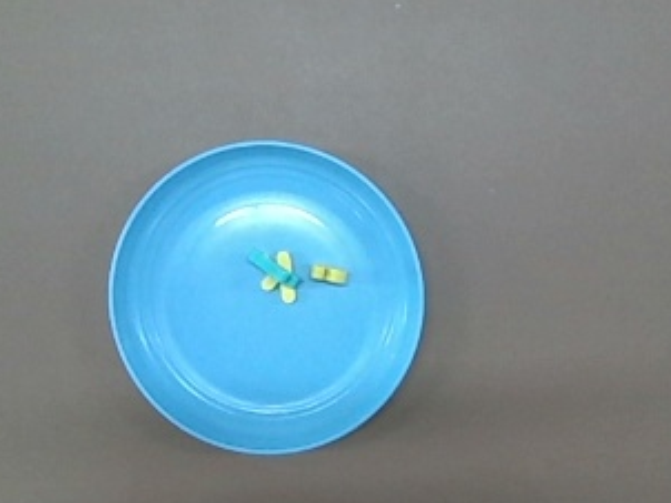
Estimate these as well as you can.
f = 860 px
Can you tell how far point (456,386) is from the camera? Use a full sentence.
The z-distance from the camera to point (456,386) is 56.7 cm.

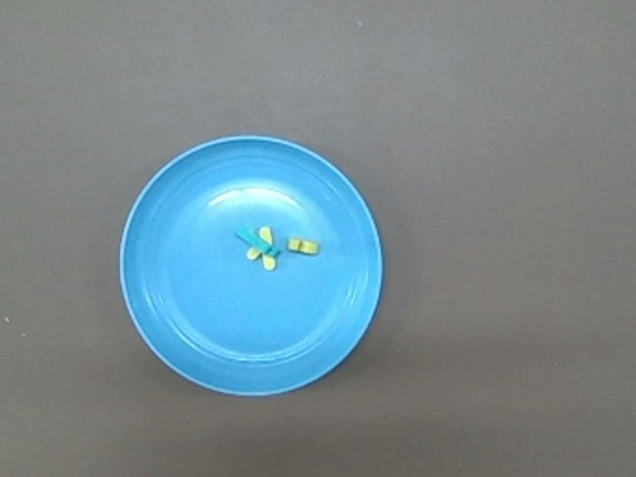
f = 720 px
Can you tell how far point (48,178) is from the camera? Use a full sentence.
The z-distance from the camera to point (48,178) is 56.1 cm.

